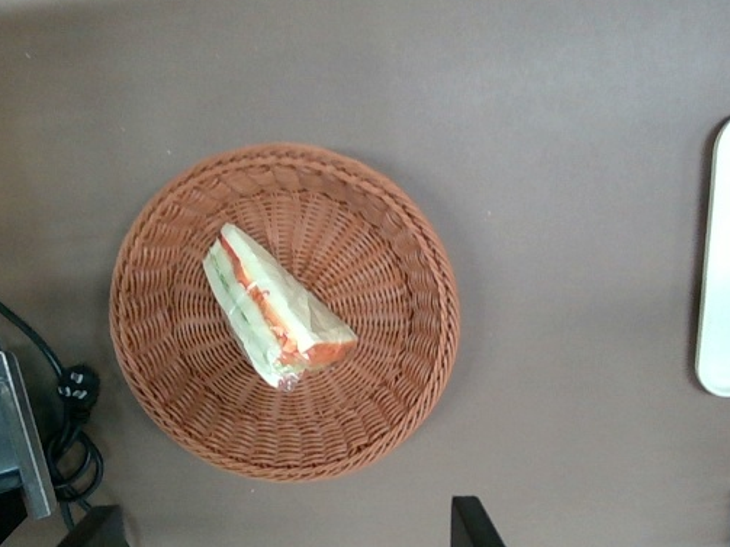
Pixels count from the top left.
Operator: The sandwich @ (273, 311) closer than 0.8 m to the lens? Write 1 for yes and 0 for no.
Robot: 1
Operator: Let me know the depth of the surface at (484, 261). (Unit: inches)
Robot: 20.4 in
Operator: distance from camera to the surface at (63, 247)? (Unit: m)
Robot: 0.512 m
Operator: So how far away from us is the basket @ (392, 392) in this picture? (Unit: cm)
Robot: 51.2 cm
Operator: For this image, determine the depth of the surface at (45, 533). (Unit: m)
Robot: 0.565 m
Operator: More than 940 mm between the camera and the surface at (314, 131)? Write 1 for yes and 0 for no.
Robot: 0
